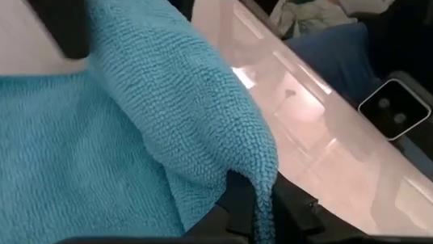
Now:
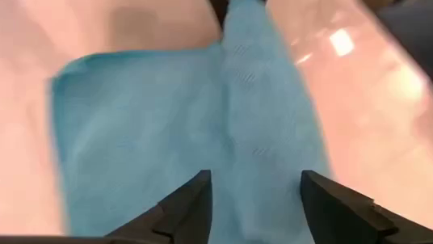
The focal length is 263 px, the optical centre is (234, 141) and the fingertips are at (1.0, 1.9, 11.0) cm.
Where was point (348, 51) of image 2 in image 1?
[251, 86]
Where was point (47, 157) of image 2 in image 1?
out of view
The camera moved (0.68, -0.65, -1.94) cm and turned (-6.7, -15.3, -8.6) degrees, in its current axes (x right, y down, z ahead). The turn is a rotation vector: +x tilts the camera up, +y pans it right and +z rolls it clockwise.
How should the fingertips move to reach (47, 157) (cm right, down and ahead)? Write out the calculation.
In image 1: out of view, so can't triangulate
Estimated depth: about 13.7 cm
Right of the camera: about -9.9 cm
Down from the camera: about 0.9 cm
From the fingertips = (right, down, depth) - fingertips = (-9.9, 0.9, 13.7) - (1.0, 1.9, 11.0) = (-10.9, -1.0, 2.7) cm
Between the fingers? no
